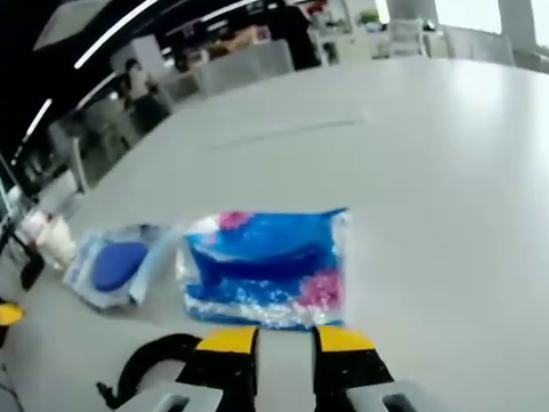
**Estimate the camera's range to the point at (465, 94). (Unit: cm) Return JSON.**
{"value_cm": 34.7}

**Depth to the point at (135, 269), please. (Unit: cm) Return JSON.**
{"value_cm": 22.8}

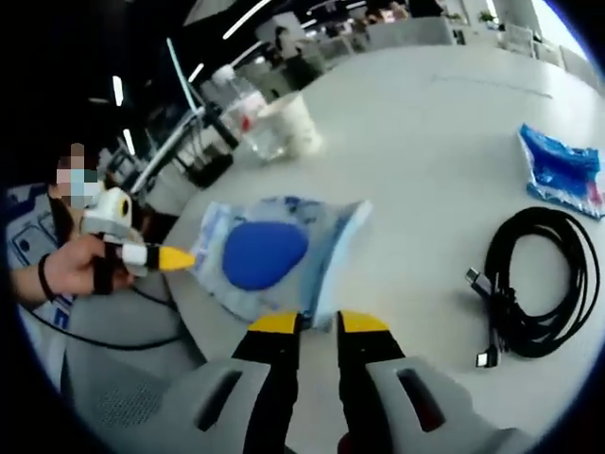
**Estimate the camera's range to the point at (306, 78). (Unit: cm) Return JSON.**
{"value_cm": 280.4}

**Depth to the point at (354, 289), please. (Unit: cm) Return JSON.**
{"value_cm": 13.0}

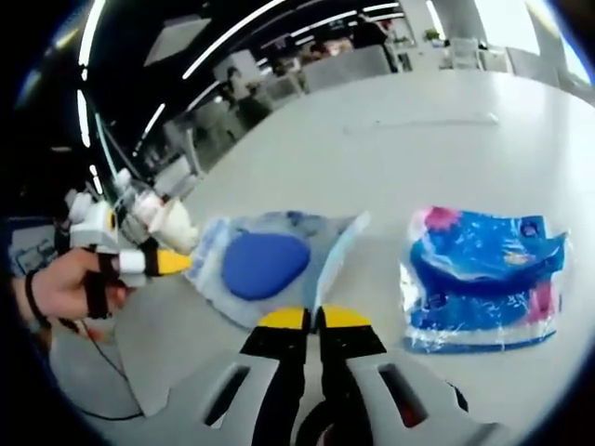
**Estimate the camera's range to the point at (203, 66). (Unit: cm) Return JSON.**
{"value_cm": 264.1}

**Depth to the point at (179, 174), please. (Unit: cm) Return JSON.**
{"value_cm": 153.3}

